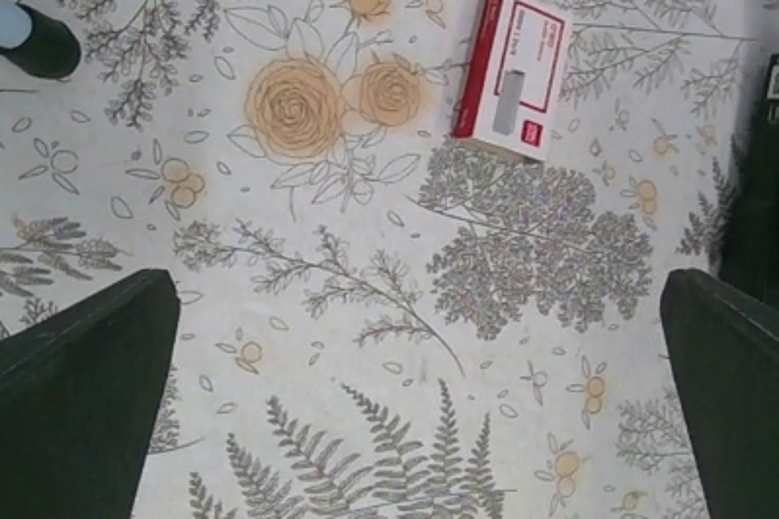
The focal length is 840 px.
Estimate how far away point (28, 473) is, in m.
0.093
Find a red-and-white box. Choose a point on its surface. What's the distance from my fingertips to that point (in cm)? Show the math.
Where the fingertips would meet: at (423, 277), depth ≈ 14.9 cm
Red-and-white box: at (520, 45), depth ≈ 35.5 cm
Forward = object depth - fingertip depth = 35.5 - 14.9 = 20.6 cm
Right of the fingertips ≈ 3.8 cm
Down from the fingertips ≈ -7.2 cm
Straight-line distance = √(forward² + right² + down²) = √(20.6² + 3.8² + (-7.2)²) = 22.2 cm
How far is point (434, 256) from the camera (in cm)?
34.8
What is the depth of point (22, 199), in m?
0.275
